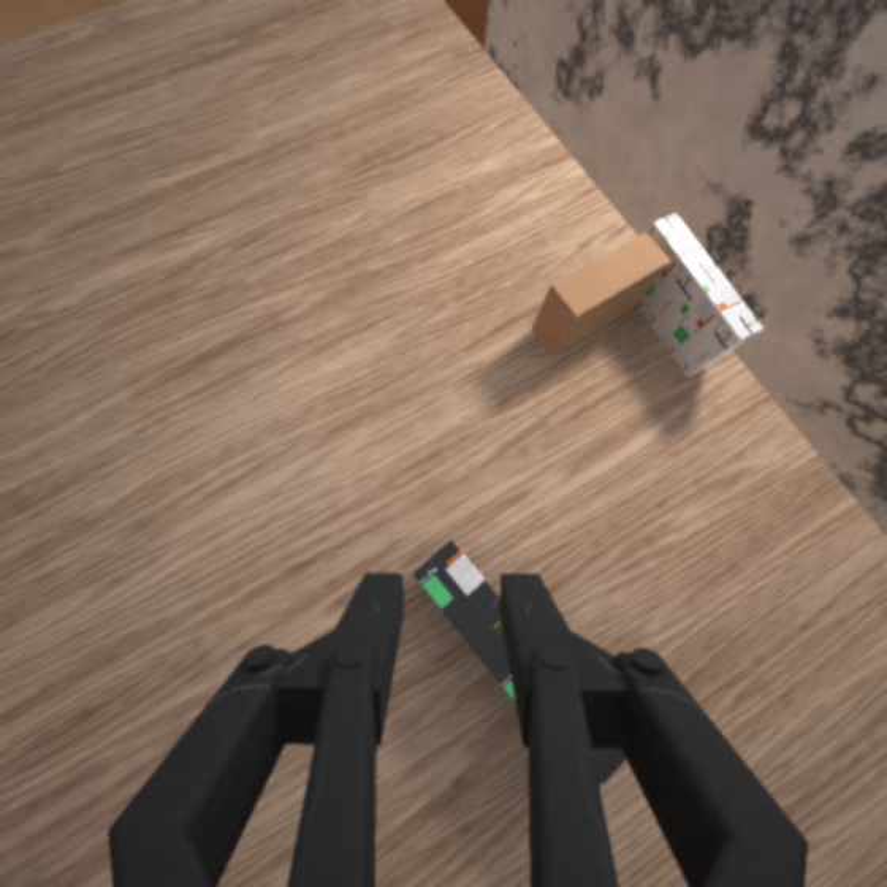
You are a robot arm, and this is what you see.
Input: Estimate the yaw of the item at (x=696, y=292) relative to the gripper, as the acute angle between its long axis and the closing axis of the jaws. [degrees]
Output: 64
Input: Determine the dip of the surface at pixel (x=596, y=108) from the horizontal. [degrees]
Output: 90
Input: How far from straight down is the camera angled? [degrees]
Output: 15
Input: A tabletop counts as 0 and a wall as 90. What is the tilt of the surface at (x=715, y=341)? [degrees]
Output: 90
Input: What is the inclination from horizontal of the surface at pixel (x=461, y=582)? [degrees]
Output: 0
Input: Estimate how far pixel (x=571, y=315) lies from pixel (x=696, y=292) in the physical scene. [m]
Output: 0.103
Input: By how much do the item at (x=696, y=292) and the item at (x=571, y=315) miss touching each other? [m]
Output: 0.005
